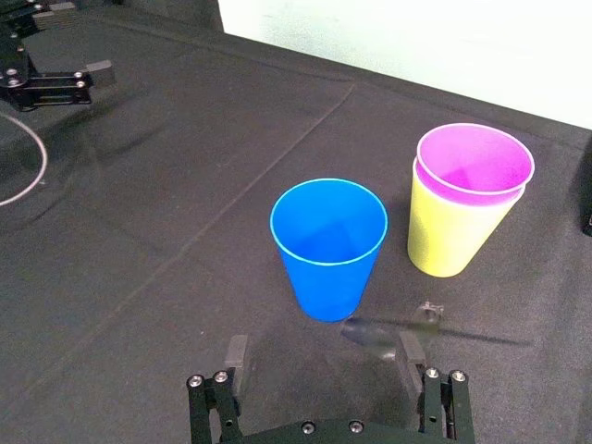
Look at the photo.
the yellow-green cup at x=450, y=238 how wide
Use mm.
63 mm
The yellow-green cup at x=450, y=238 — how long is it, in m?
0.098 m
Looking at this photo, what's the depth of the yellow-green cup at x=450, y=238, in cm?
22.4 cm
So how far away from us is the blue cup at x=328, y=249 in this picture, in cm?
26.1 cm
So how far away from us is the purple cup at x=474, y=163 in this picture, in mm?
241 mm
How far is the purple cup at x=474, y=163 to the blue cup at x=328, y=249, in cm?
11.4 cm
